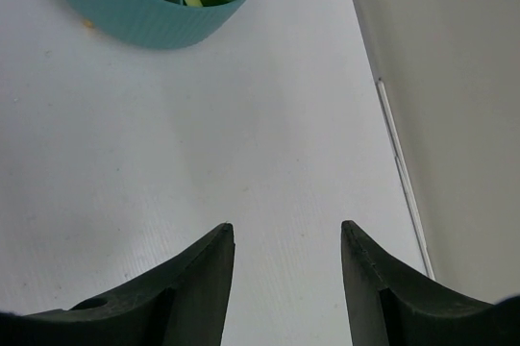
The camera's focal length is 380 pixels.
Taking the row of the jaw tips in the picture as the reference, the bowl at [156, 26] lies above it.
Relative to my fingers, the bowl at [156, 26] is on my left.
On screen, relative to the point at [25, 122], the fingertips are lower.
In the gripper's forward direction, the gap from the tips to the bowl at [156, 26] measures 6.4 inches.
